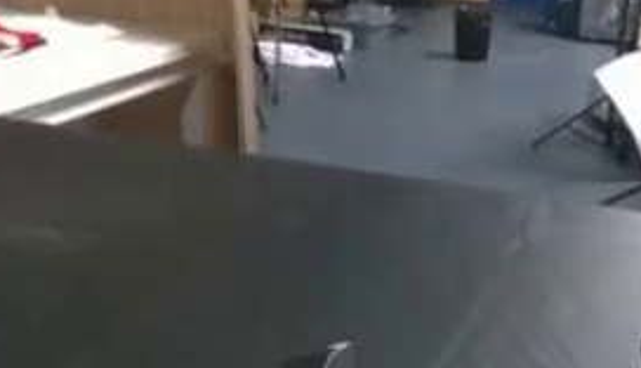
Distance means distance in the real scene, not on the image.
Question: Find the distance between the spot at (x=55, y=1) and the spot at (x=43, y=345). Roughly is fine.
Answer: roughly 54 in

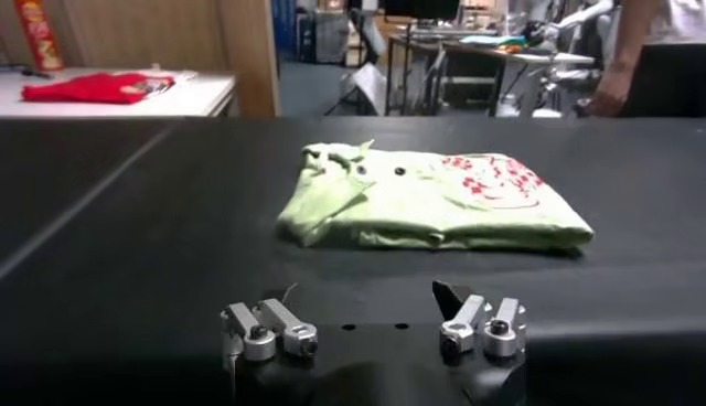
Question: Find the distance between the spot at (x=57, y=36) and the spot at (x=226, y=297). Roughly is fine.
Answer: roughly 58 in

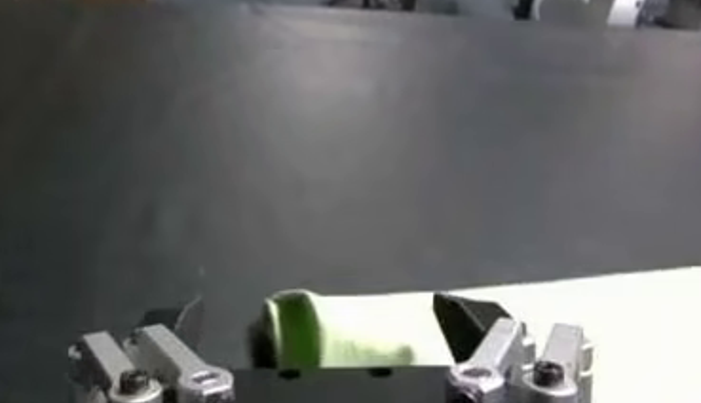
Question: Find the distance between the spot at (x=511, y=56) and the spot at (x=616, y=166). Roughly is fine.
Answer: roughly 6 in

